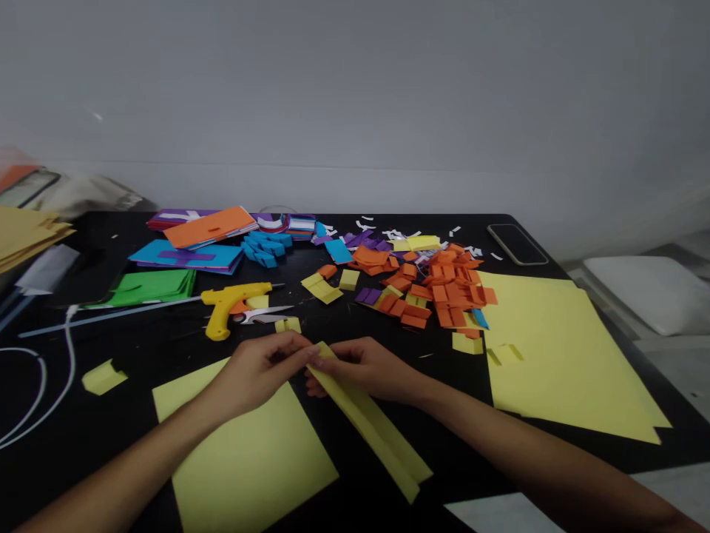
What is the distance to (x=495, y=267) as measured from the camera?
515mm

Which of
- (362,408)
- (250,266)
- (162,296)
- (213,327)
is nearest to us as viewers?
(362,408)

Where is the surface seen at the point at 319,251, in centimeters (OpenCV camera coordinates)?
(-7.5, -4.0, 48.2)

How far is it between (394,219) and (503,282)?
0.955 feet

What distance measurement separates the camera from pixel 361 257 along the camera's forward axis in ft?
1.496

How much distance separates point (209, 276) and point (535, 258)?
26.06 inches

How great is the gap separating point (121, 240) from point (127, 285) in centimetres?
28.2

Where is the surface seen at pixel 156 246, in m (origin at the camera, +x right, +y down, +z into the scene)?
(-0.354, -0.047, 0.393)

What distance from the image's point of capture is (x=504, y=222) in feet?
1.996

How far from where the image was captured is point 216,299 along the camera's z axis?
1.109ft

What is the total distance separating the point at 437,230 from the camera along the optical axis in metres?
0.563

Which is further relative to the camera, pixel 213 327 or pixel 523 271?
pixel 523 271

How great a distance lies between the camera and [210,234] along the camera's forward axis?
16.08 inches

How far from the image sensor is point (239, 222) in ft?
1.435

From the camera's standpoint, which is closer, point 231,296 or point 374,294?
point 231,296

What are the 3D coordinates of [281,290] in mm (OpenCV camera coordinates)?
(-130, 55, 401)

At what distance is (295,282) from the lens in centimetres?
41.6

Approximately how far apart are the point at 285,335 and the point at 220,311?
0.407 ft

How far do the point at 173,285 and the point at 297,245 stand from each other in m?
0.238

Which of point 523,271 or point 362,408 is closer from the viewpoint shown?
point 362,408

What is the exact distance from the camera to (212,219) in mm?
428

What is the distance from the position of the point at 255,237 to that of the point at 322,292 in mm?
187

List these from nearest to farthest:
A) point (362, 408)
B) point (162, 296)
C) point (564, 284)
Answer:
point (362, 408), point (162, 296), point (564, 284)
